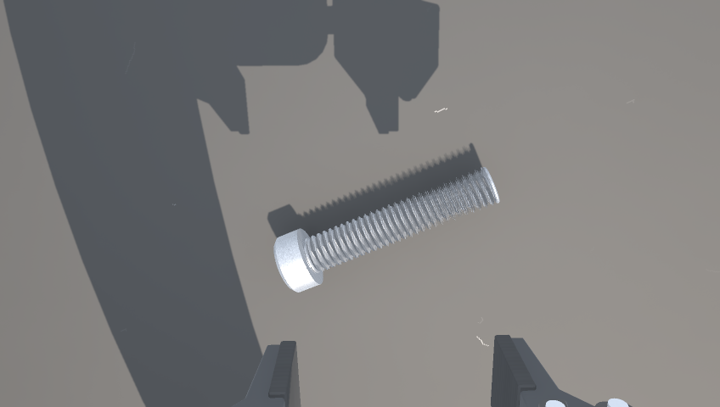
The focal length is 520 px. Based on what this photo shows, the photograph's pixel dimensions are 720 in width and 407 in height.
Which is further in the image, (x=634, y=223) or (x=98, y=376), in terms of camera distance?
(x=98, y=376)

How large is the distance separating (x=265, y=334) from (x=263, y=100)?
136 millimetres

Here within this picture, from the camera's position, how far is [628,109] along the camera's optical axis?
10.28 inches

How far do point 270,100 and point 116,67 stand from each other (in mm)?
78

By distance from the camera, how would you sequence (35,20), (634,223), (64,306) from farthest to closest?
(64,306)
(634,223)
(35,20)

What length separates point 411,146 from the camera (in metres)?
0.270

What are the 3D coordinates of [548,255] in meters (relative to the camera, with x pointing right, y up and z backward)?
(0.103, -0.029, -0.287)

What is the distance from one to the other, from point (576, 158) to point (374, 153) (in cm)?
10.3

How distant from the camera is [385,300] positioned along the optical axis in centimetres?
29.8

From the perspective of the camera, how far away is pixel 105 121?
0.271m

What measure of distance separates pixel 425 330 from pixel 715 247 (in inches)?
6.40

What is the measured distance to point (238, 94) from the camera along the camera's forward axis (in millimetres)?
264

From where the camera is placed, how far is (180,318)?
0.306 metres

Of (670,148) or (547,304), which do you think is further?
(547,304)

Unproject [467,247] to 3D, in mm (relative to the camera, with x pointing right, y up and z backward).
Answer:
(59, -24, -287)

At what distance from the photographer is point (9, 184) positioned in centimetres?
28.3

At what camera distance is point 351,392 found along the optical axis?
31.9 centimetres
